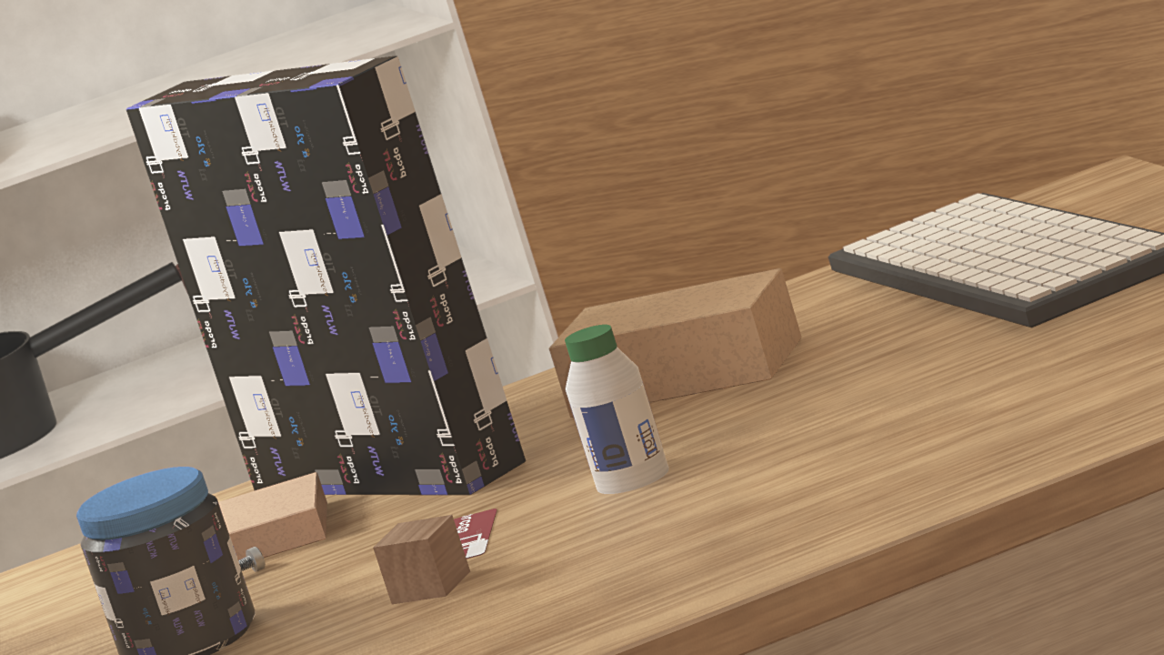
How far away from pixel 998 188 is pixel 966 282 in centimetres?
282.0

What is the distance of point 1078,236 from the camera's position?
250.3cm

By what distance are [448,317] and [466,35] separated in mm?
3204

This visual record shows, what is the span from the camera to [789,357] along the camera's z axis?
8.174ft

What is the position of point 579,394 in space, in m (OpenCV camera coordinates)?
(-0.001, 0.041, 2.303)

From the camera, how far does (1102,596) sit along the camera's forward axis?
4.157m

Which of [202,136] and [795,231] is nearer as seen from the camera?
[202,136]

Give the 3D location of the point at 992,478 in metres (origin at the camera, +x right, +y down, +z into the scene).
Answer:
(0.233, 0.085, 2.133)

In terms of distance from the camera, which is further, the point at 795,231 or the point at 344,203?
the point at 795,231

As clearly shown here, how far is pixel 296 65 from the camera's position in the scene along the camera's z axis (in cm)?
381.2

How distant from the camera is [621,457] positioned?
2308 mm

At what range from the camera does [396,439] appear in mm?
2434

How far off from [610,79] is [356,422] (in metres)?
3.070

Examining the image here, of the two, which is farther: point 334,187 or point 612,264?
point 612,264

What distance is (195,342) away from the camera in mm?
4047

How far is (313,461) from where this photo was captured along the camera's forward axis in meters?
2.501

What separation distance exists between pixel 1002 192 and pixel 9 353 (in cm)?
181.2
